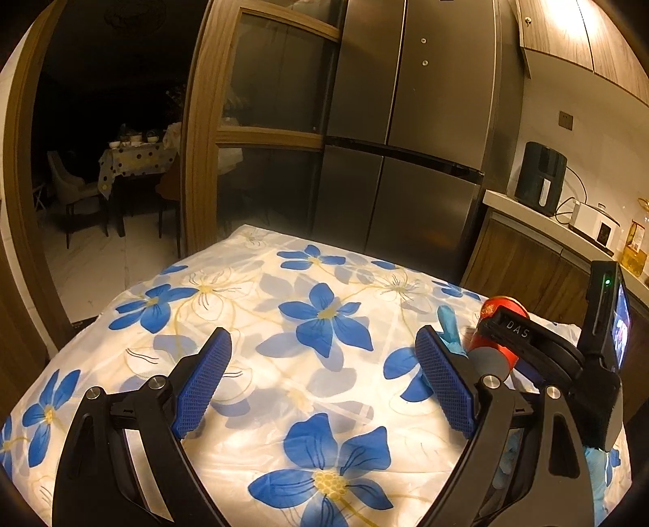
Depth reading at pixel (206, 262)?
Approximately 0.327 m.
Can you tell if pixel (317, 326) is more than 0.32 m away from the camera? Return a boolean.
False
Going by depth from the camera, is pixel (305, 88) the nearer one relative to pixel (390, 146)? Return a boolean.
False
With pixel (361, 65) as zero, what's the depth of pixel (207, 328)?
Approximately -0.568 m.
